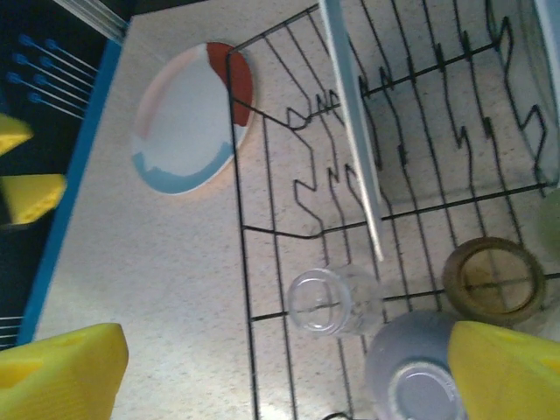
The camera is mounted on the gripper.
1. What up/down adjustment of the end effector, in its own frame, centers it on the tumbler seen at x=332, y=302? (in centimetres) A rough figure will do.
Down: 12 cm.
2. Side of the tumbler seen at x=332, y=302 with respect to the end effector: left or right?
Right.
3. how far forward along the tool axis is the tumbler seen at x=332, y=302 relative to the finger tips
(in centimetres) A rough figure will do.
About 15 cm.
